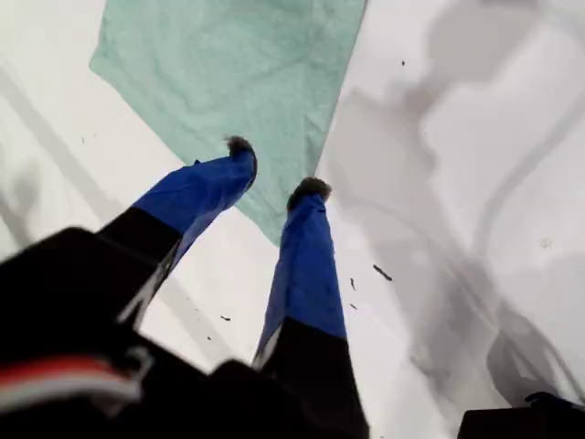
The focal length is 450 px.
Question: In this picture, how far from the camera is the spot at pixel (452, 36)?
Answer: The camera is 25.3 centimetres from the spot at pixel (452, 36).

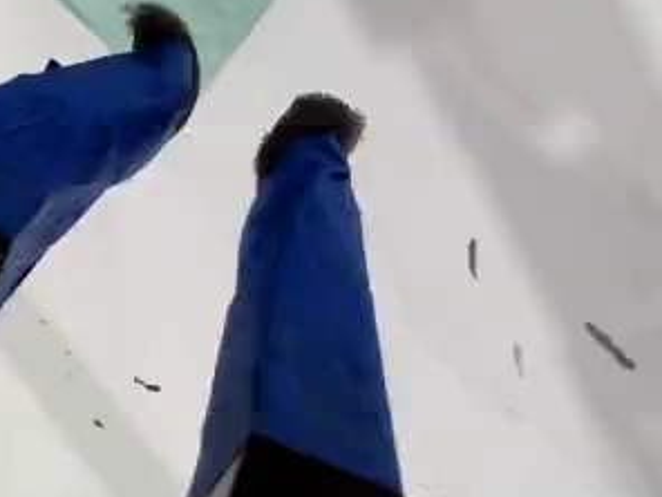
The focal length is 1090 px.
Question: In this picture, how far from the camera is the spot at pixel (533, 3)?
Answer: The camera is 25.3 centimetres from the spot at pixel (533, 3).

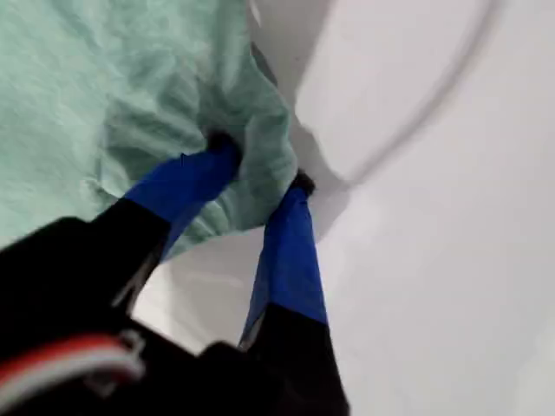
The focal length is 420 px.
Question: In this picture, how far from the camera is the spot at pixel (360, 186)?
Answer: The camera is 16.6 centimetres from the spot at pixel (360, 186).

